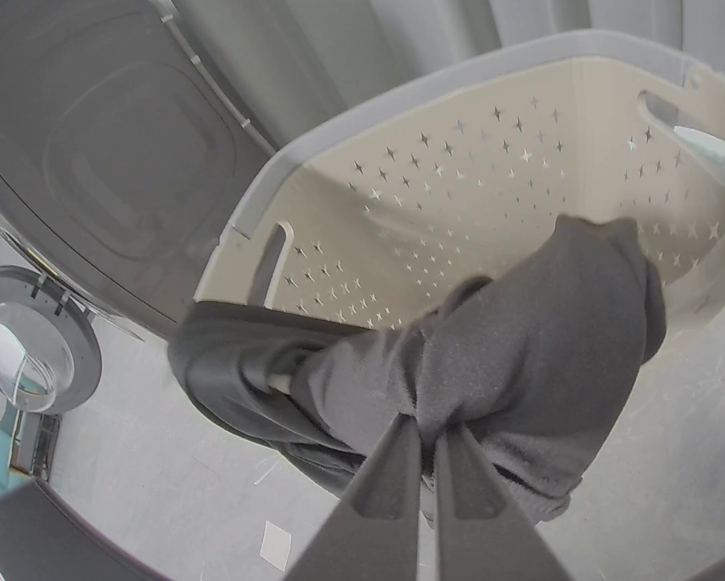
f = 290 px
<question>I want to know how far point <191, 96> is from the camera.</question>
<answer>The camera is 39.2 centimetres from point <191, 96>.</answer>
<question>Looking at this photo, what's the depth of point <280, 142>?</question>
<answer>60.6 centimetres.</answer>
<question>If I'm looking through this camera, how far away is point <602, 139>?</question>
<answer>19.5 centimetres, roughly.</answer>
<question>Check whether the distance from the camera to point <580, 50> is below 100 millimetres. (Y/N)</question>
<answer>N</answer>
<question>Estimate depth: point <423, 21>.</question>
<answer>Maybe 36.5 centimetres.</answer>
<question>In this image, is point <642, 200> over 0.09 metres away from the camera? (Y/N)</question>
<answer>Y</answer>
